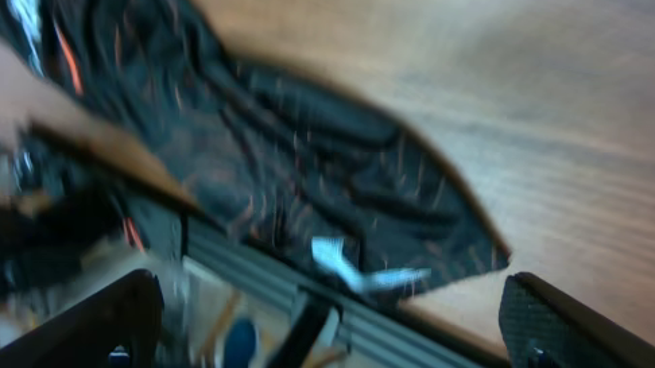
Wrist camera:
1. Relative to the gripper, is the fabric at (299, 167) on the left? Answer in JSON.
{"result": true}
2. Tell me how much farther the gripper must advance to line up with the fabric at (299, 167). I need it in m. Answer in JSON.
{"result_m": 0.238}
